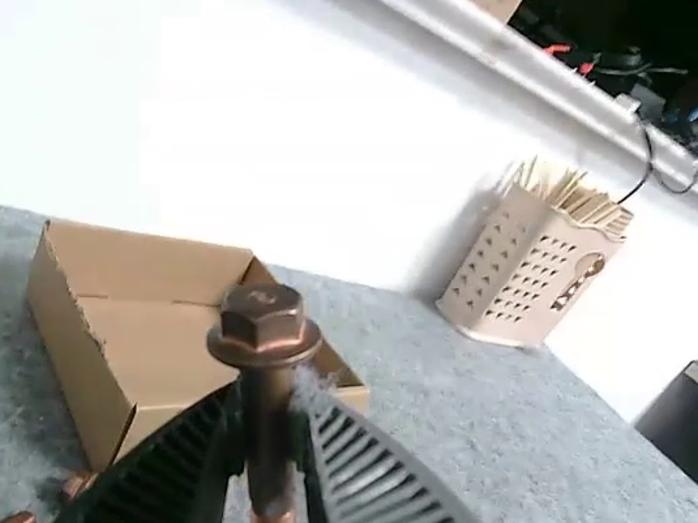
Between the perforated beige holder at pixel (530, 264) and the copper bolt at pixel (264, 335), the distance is 55.8 centimeters.
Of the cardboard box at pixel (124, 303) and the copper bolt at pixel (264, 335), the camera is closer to the copper bolt.
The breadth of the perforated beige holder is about 13.3 centimeters.
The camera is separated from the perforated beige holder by 60.4 centimeters.
